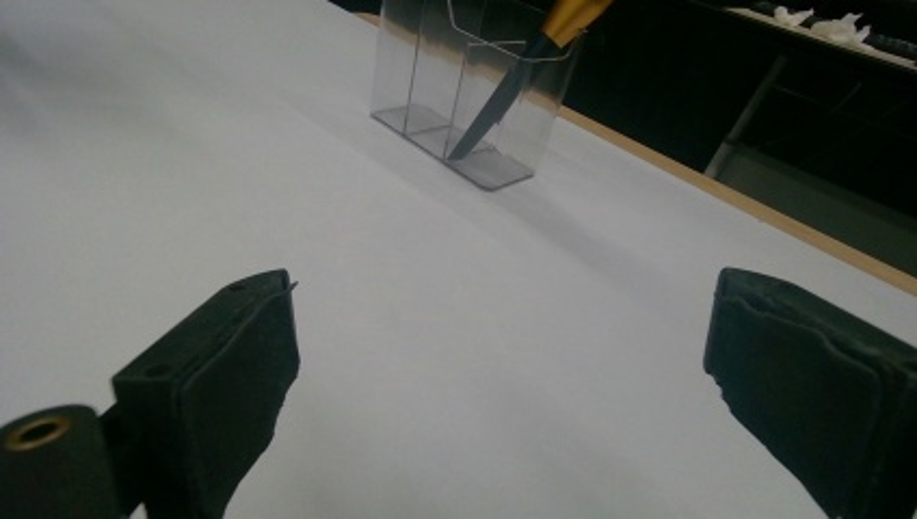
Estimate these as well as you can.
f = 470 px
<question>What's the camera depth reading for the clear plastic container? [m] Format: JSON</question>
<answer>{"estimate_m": 0.299}</answer>
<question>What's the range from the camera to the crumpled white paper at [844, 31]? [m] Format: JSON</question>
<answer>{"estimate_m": 1.019}</answer>
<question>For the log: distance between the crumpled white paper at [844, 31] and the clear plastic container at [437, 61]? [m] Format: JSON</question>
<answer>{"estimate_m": 1.179}</answer>
